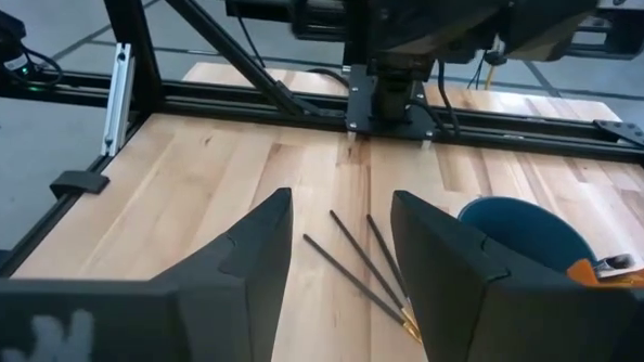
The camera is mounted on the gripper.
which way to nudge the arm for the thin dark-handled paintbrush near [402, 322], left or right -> For the thin dark-handled paintbrush near [402, 322], it's right.
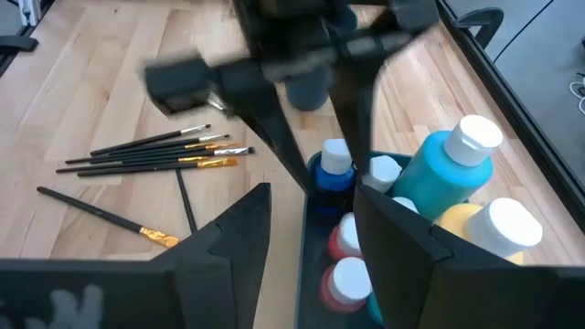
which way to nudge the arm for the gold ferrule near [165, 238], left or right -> For the gold ferrule near [165, 238], it's left.
